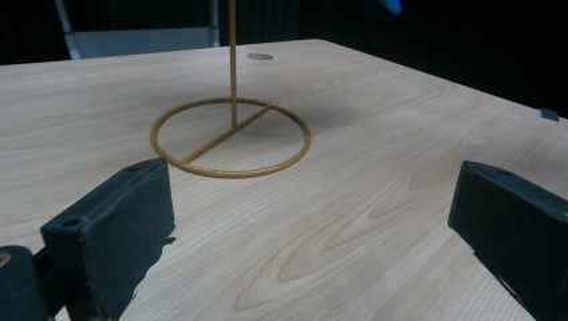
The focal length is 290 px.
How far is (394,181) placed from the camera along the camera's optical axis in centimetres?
25.5

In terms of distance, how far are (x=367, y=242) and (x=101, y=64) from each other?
1.489ft

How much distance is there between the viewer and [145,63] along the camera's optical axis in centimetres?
46.0

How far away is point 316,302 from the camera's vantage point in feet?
0.506

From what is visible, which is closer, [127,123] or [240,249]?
[240,249]

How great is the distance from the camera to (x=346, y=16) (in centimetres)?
153.4

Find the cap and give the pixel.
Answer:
(391, 4)

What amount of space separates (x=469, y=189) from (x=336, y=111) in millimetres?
296

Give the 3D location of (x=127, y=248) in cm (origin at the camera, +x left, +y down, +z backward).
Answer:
(3.6, 2.1, -6.8)

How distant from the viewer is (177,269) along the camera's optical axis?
16.3 cm

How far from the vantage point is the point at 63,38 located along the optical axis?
1411 mm

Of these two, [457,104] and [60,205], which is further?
[457,104]

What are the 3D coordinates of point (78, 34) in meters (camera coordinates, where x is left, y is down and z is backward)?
(0.993, -0.613, -1.396)

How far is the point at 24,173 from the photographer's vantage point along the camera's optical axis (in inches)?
8.62

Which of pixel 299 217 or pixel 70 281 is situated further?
pixel 299 217

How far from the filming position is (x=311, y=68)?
51.7 cm

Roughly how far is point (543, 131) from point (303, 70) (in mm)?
353

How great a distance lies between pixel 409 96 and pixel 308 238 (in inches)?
13.62
